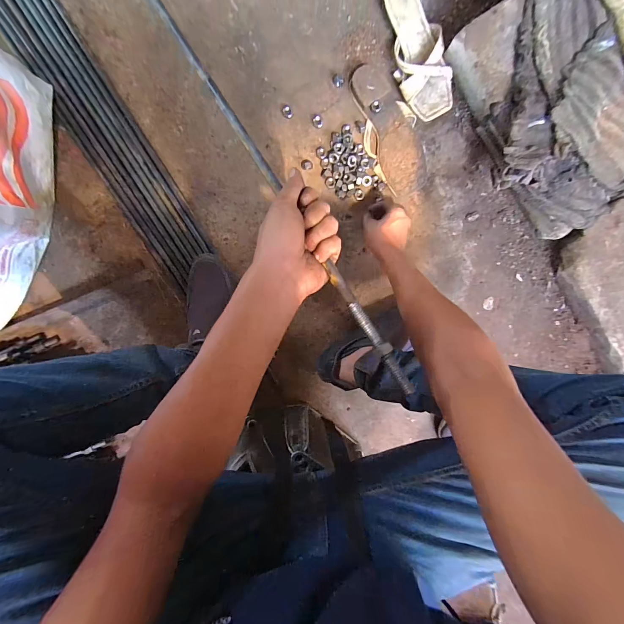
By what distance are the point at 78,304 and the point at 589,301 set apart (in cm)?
100.2

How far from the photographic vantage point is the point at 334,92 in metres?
0.604

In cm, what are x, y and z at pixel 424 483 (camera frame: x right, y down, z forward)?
(13.3, 20.2, 36.9)

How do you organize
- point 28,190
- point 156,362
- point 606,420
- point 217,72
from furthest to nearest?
point 217,72 → point 28,190 → point 156,362 → point 606,420

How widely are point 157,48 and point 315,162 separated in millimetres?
344

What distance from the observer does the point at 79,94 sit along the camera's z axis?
565 millimetres

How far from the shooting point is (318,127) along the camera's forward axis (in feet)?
1.991

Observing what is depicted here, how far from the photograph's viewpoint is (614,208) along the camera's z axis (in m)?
0.589

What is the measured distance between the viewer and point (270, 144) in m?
0.607

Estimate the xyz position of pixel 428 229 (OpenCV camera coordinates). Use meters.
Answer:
(0.240, -0.169, 0.643)

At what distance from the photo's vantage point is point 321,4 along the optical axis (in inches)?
23.09

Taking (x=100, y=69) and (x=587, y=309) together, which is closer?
(x=100, y=69)

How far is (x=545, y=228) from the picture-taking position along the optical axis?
0.615 meters

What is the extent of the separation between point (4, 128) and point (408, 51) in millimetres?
690

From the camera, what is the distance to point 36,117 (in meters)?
0.520

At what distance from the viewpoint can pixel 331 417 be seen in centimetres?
67.5

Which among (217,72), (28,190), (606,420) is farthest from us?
(217,72)

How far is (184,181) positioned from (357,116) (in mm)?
357

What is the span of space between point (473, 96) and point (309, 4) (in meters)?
0.351

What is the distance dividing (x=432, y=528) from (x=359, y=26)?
822mm

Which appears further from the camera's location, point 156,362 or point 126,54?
point 126,54

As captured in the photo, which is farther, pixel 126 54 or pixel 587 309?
pixel 587 309

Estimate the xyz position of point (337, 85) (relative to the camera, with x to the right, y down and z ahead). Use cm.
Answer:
(4.8, -43.6, 60.2)
